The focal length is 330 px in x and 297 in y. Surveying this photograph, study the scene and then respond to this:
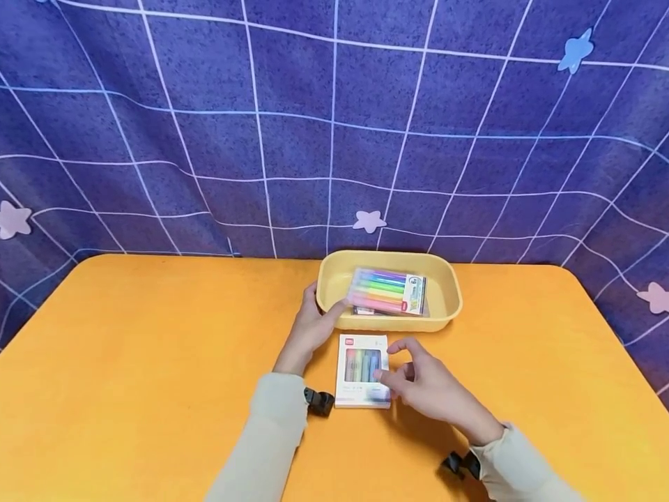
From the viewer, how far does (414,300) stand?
56.2cm

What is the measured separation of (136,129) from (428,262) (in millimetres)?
522

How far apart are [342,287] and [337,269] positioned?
0.04m

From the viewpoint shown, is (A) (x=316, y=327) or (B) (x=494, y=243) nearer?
(A) (x=316, y=327)

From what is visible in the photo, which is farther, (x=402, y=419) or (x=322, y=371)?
(x=322, y=371)

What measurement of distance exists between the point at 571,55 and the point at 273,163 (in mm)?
432

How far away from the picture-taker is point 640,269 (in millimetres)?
528

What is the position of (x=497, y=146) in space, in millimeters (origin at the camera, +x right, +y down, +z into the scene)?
(247, -176, 483)

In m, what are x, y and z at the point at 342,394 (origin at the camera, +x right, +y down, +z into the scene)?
(0.011, 0.226, 0.471)

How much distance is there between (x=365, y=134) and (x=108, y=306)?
0.53 meters

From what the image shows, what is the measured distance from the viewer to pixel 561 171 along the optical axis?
535 mm

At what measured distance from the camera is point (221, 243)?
0.67 meters

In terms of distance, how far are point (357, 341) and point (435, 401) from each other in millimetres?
190

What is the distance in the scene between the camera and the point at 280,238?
642 mm

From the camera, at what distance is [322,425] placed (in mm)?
447

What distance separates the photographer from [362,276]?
0.62m

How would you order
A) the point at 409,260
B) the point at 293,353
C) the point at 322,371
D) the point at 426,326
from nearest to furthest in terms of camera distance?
1. the point at 293,353
2. the point at 322,371
3. the point at 426,326
4. the point at 409,260

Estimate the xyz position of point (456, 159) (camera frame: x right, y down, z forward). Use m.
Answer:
(0.186, -0.154, 0.489)

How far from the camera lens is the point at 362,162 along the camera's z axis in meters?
0.51

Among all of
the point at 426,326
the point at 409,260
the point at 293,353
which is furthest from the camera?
the point at 409,260

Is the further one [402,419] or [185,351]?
[185,351]

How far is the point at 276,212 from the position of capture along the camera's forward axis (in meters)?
0.58

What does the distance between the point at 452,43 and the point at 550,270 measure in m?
0.53
